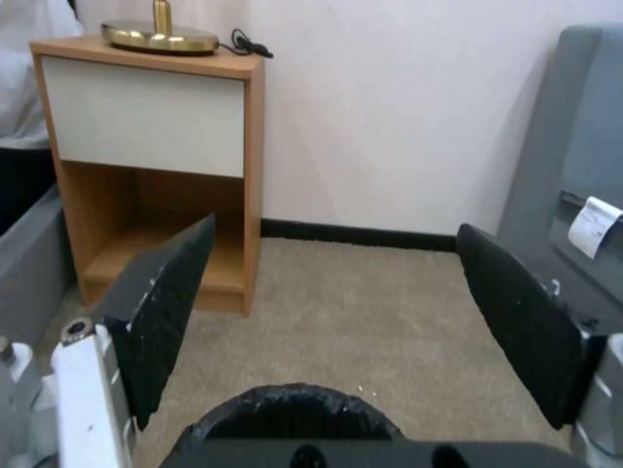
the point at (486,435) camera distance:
621 mm
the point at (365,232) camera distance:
1075 mm
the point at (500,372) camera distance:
744 mm
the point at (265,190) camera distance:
1019 mm
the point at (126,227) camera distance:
876 mm
